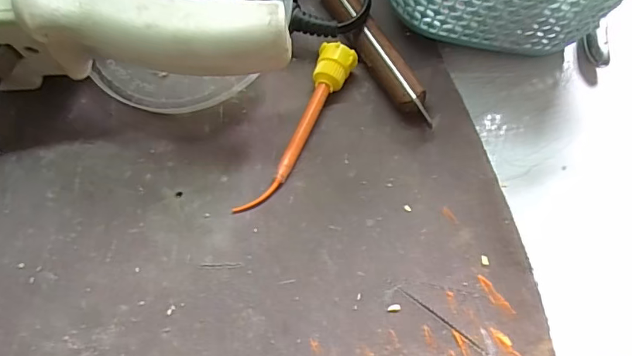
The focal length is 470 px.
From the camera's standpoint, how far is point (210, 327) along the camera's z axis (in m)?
0.168

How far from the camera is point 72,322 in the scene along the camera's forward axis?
0.166 meters

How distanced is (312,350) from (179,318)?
0.049 meters

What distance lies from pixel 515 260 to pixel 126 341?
146 mm

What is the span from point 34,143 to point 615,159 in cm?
25.9

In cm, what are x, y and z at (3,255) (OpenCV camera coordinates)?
(-11.8, 2.9, 17.6)

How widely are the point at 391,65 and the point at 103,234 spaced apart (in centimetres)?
14.1

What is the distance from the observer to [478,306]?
175 mm

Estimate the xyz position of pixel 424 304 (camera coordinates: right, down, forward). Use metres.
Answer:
(0.040, 0.047, 0.174)

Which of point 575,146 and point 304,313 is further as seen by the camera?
point 575,146

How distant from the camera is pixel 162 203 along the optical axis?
190 millimetres

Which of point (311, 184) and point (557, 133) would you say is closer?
point (311, 184)

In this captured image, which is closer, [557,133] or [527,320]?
[527,320]

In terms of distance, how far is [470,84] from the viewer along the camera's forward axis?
230 mm

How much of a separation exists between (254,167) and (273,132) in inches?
0.77

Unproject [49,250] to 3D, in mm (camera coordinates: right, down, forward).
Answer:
(-102, 28, 179)

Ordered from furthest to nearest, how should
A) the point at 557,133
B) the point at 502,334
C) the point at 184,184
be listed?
the point at 557,133, the point at 184,184, the point at 502,334

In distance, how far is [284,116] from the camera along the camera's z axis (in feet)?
0.702

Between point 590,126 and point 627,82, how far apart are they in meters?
0.038

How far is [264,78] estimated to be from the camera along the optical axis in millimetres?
222

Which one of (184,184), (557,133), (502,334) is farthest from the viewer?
(557,133)

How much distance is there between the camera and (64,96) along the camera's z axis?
0.703 ft

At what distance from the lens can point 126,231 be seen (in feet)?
0.604
